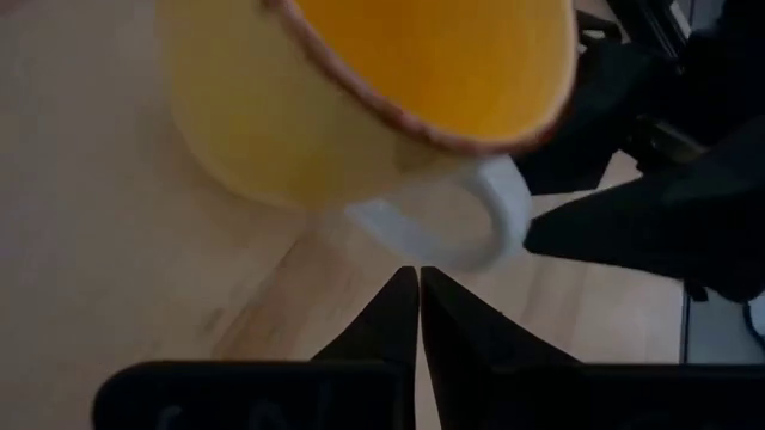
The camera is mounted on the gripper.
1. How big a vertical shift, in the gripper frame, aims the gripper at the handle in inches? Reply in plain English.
Nudge it 1.2 inches up.
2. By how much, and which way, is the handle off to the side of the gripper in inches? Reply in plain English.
Best guess: 0.7 inches right.
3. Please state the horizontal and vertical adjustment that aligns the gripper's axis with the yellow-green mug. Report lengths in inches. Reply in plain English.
Approximately 0.6 inches left and 2.1 inches up.
